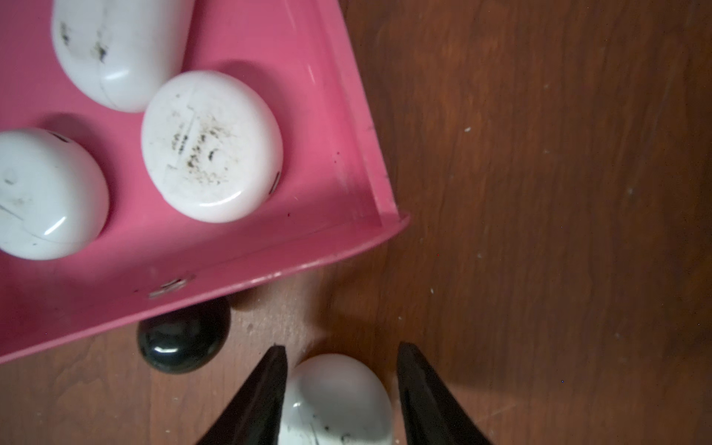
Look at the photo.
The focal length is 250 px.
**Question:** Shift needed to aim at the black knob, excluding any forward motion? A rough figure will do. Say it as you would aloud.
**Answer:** left: six centimetres and up: one centimetre

